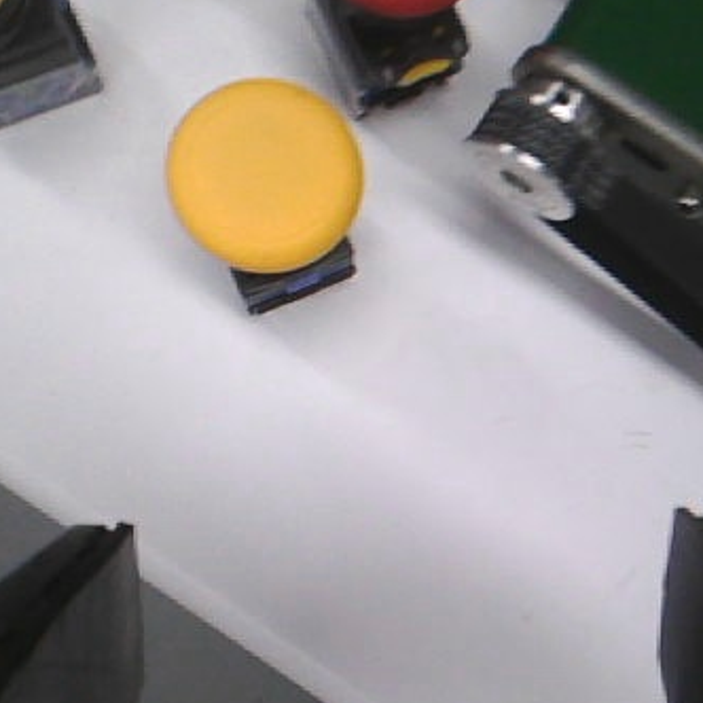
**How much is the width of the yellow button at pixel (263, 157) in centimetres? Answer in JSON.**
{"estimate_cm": 3.8}

